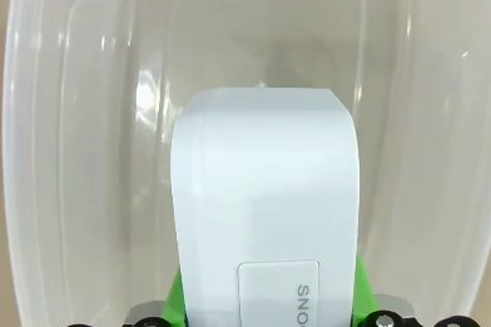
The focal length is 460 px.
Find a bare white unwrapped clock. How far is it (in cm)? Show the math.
Pixel: (264, 216)
Edges: (178, 254), (356, 254)
Size in pixels = 356 − 178 = 178 px
Real size ≈ 4.7 cm
Distance from the camera = focal length × real size ÷ size in pixels = 460 × 4.7 ÷ 178 = 12.1 cm
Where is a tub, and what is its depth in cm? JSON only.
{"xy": [40, 84], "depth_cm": 18.2}
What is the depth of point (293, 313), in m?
0.120
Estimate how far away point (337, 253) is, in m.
0.116
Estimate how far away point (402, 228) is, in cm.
28.6
